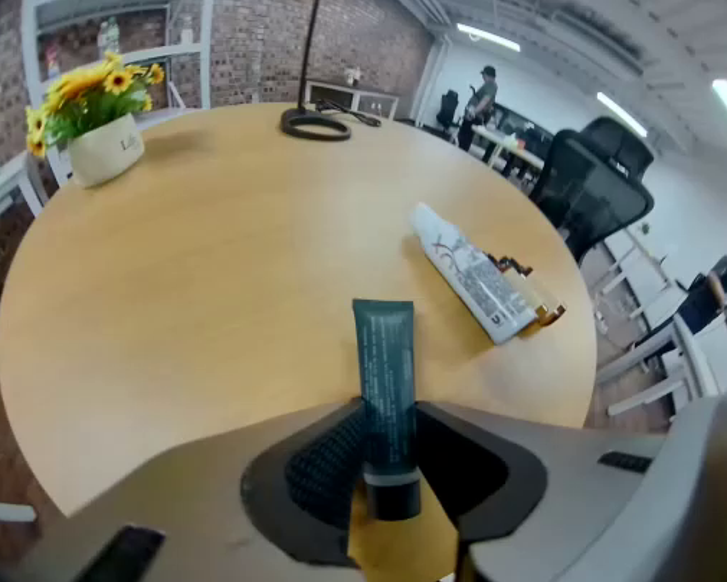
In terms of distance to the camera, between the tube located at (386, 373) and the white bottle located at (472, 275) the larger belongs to the white bottle.
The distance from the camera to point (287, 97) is 2007 millimetres.
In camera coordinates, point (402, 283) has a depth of 186 millimetres.
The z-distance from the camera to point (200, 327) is 128 millimetres.
